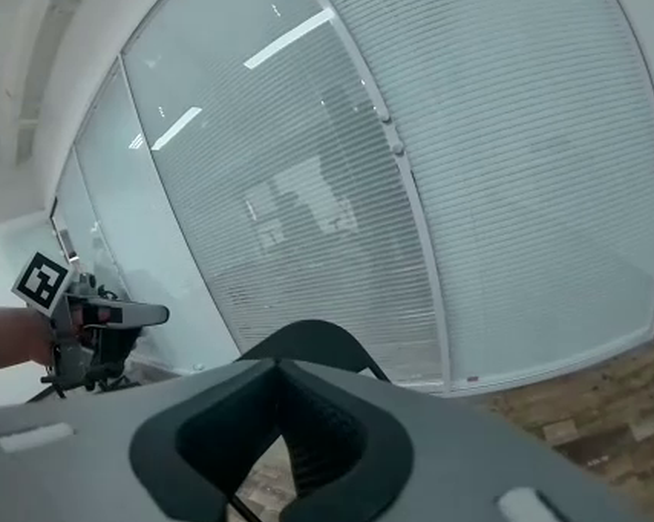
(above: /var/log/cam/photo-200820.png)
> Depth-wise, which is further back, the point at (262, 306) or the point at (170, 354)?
the point at (170, 354)
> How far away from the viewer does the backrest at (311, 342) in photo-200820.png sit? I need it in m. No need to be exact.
~0.5 m
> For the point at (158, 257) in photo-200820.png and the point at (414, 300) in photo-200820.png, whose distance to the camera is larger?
the point at (158, 257) in photo-200820.png
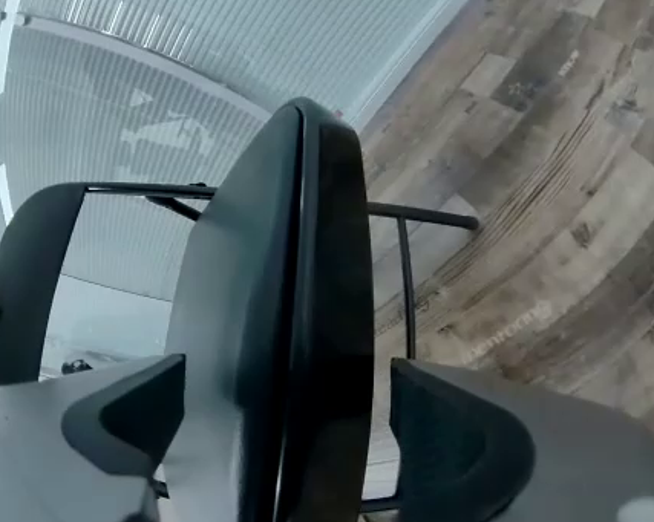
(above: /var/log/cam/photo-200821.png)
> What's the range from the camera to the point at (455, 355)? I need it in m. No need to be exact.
~0.4 m
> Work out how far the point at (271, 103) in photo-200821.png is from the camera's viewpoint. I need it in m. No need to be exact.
~0.6 m
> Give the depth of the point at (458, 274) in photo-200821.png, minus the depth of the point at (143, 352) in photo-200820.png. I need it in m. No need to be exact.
-1.7 m
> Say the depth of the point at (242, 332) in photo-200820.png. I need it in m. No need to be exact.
~1.3 m
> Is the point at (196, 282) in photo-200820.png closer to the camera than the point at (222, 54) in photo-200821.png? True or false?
false
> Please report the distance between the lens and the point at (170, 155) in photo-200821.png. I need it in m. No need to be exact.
~0.6 m
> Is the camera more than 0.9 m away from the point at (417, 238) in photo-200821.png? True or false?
false
